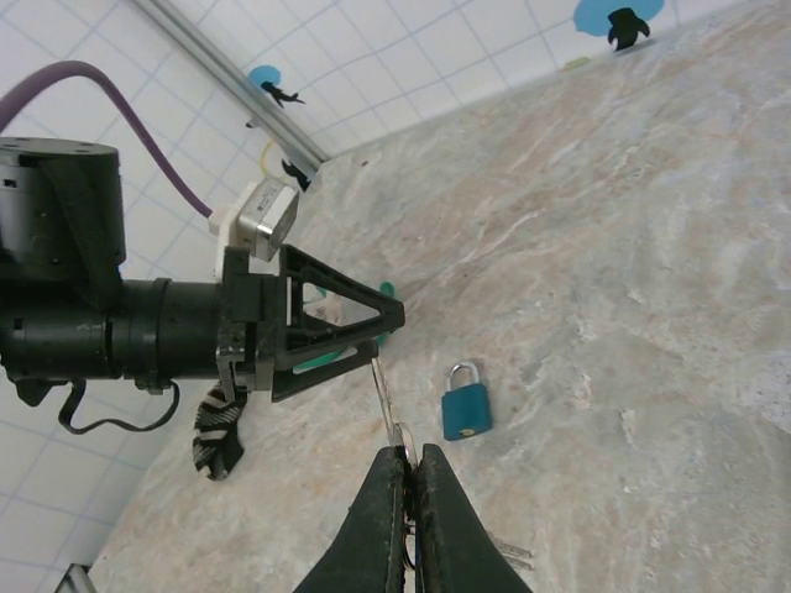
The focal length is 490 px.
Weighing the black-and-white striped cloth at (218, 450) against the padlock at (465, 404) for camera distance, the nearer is the padlock.
